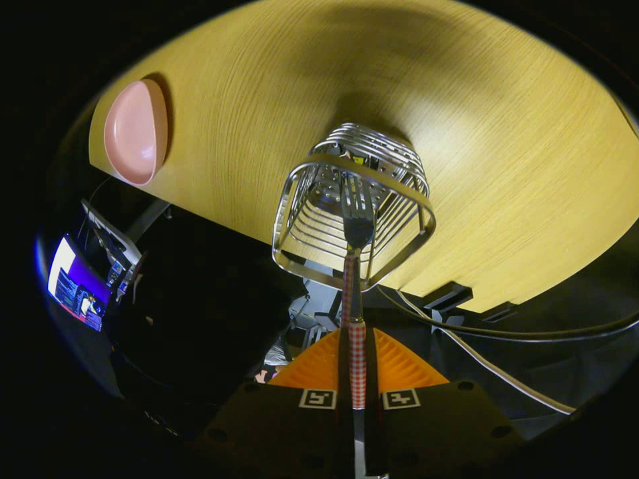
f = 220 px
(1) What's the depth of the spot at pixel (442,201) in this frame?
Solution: about 18.0 centimetres
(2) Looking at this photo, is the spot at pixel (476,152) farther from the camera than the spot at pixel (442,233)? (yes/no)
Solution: no
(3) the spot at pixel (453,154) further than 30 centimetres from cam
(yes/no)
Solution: no
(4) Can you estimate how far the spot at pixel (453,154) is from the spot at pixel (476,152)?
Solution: about 2.1 centimetres
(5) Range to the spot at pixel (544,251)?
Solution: about 17.3 centimetres
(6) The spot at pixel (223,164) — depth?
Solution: about 22.1 centimetres
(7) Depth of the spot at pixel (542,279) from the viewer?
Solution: about 21.2 centimetres
